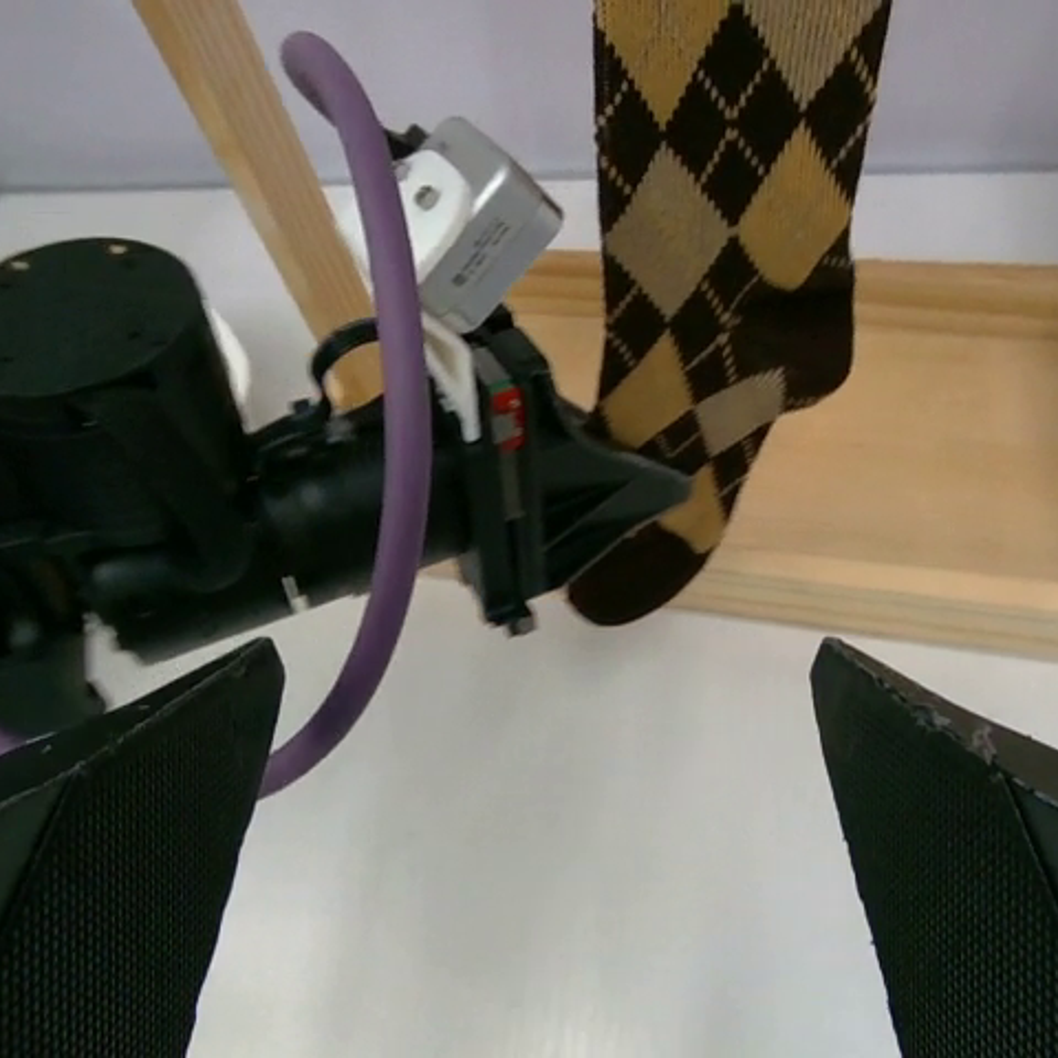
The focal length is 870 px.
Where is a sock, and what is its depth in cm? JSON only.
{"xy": [732, 109], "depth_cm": 21.0}
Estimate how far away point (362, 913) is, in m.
0.42
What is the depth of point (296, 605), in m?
0.26
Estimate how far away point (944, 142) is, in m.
0.66
